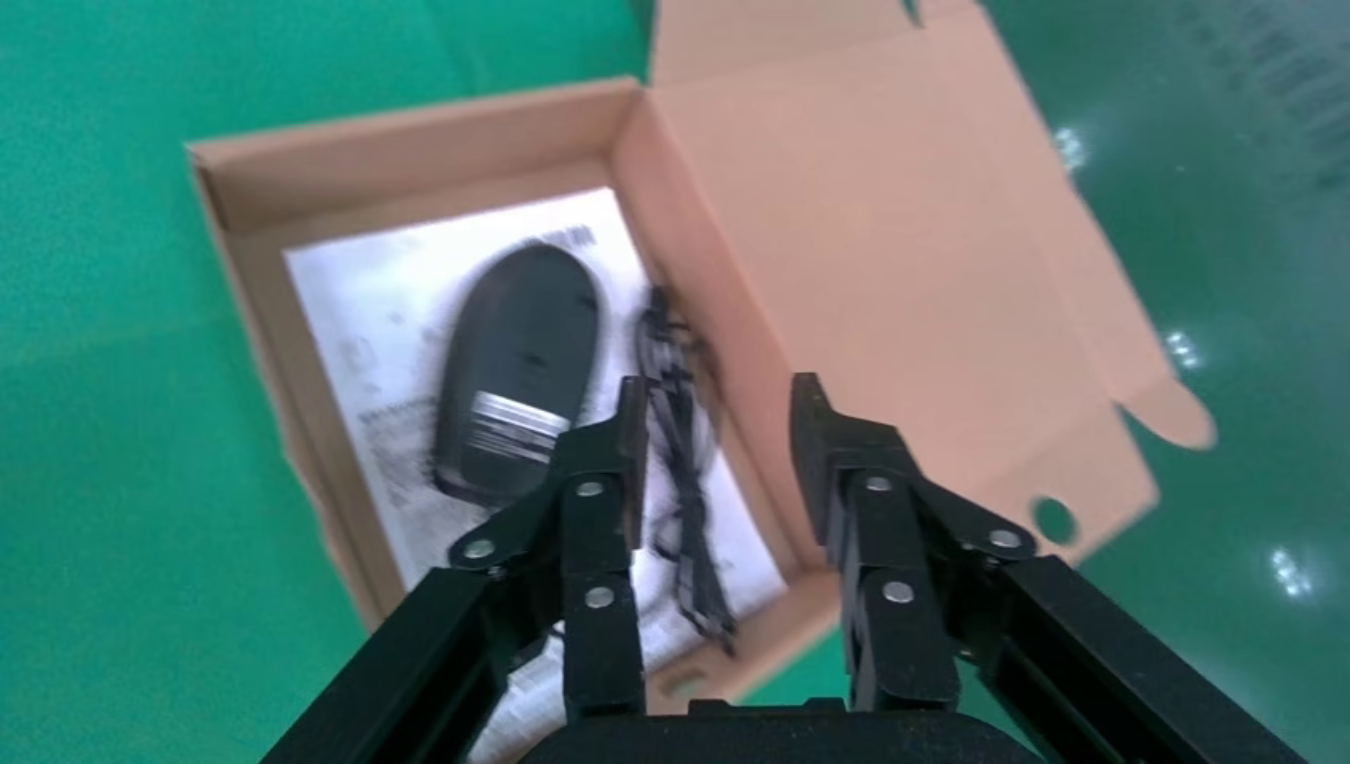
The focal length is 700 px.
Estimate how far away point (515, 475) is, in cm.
22.2
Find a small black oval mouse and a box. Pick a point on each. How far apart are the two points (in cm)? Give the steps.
Small black oval mouse: at (489, 446), depth: about 21.9 cm
Box: at (874, 245), depth: about 31.8 cm
Difference in the image plane: about 17.1 cm
Depth difference = 31.8 - 21.9 = 9.9 cm
Total distance = sqrt(difference in the image plane^2 + depth difference^2) = sqrt(17.1^2 + 9.9^2) = 19.8 cm
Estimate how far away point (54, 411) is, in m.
0.226
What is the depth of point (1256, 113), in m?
0.512
